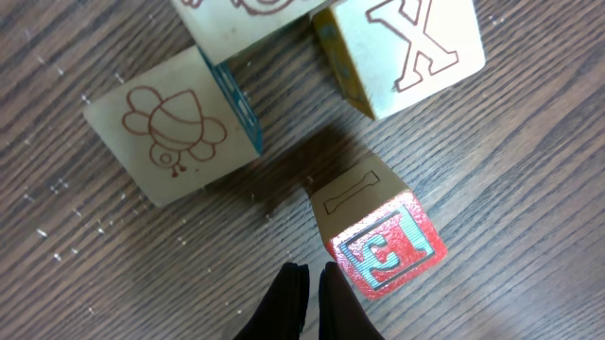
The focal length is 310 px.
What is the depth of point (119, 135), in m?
0.071
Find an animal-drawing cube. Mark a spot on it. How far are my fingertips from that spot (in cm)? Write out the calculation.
Where the fingertips would meet: at (300, 279), depth ≈ 9.5 cm
Animal-drawing cube: at (173, 122), depth ≈ 7.1 cm
Forward = object depth - fingertip depth = 7.1 - 9.5 = -2.4 cm
Right of the fingertips ≈ -2.9 cm
Down from the fingertips ≈ -4.5 cm
Total distance = sqrt(forward^2 + right^2 + down^2) = sqrt((-2.4)^2 + (-2.9)^2 + (-4.5)^2) = 5.9 cm
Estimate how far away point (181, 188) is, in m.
0.078
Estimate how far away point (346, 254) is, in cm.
9.2
